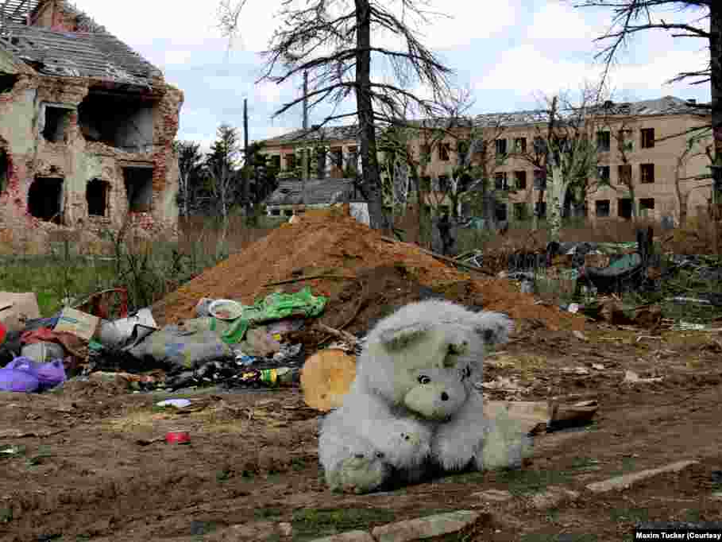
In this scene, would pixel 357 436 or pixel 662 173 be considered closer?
pixel 357 436

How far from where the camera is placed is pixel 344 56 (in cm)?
1959

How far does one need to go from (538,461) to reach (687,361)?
559cm

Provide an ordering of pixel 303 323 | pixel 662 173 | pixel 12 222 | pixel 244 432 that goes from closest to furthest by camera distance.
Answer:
pixel 244 432, pixel 303 323, pixel 12 222, pixel 662 173

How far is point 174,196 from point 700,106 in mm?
20281

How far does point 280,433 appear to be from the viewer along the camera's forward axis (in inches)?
252

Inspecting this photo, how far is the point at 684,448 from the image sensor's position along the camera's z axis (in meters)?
4.88

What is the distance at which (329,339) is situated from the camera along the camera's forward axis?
9949mm

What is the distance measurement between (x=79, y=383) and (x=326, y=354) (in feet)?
10.1

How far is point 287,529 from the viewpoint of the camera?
11.8 feet

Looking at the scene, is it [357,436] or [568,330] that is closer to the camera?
[357,436]

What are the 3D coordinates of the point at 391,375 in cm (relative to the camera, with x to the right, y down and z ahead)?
(13, 45, 419)

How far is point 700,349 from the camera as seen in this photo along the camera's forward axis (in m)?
10.5

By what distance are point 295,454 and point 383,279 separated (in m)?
5.49

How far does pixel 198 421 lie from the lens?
22.7ft

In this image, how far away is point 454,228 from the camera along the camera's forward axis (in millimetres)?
23419

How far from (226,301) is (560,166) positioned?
38.0m

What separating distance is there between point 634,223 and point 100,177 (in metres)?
16.4

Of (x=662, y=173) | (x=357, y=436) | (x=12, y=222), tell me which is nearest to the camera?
(x=357, y=436)

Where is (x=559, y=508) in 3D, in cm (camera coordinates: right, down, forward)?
(75, 90, 374)

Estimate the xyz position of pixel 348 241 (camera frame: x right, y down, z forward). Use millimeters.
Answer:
(-156, -355, 12023)

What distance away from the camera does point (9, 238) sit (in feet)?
90.7

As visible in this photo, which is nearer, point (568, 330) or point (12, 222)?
point (568, 330)
